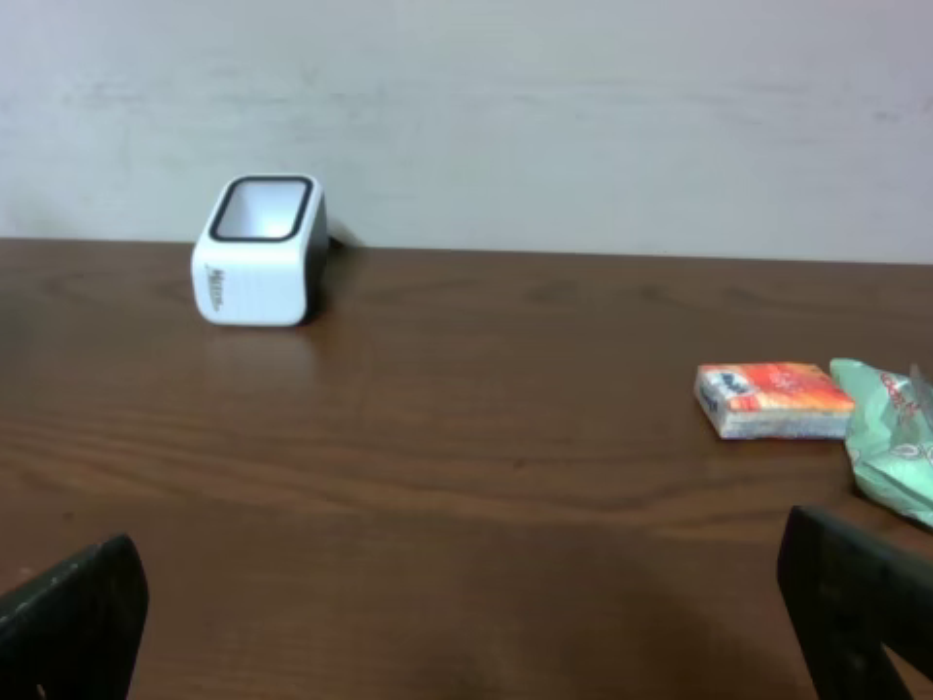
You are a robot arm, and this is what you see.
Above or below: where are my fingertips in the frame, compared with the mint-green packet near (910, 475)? In the frame, the fingertips are below the mint-green packet near (910, 475).
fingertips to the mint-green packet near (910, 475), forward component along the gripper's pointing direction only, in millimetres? Looks like 182 mm.
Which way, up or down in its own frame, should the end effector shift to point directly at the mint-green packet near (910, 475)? Move the gripper down.
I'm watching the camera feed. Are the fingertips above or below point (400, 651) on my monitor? In the photo, the fingertips are above point (400, 651).
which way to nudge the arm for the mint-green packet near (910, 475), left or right The answer is right.
